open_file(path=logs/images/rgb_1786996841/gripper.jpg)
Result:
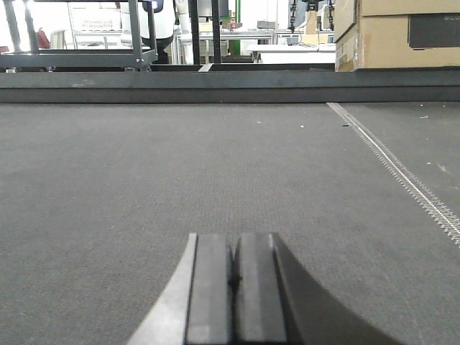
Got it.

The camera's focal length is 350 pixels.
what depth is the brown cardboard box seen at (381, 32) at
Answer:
909 mm
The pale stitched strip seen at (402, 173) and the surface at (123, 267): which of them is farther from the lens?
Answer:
The pale stitched strip seen at (402, 173)
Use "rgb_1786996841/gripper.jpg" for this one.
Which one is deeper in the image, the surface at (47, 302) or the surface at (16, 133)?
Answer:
The surface at (16, 133)
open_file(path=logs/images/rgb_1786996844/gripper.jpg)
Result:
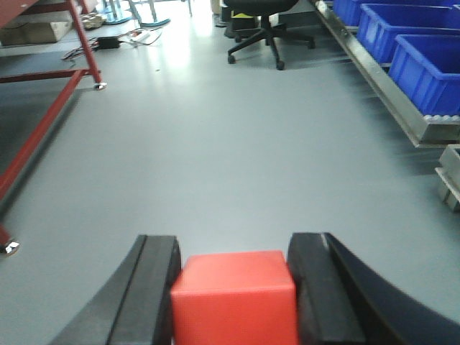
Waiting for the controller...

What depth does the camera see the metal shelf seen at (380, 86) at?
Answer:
1509 mm
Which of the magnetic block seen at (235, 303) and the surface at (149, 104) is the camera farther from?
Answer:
The surface at (149, 104)
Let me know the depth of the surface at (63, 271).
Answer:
1324 mm
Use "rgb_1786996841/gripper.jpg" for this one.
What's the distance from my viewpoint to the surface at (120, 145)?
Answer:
666 mm
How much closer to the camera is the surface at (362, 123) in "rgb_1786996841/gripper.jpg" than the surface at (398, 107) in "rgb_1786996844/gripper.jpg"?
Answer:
620 mm
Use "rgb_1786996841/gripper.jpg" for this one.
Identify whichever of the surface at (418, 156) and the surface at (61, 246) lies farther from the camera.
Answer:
The surface at (418, 156)
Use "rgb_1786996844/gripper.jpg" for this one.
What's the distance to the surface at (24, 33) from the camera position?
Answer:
3079 mm
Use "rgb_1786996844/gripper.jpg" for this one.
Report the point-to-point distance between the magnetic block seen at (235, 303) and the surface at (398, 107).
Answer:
1460 mm
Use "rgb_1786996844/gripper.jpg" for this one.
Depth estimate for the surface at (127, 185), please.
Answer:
1650 mm
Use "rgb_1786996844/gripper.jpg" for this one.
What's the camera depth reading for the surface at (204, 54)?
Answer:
2686 mm
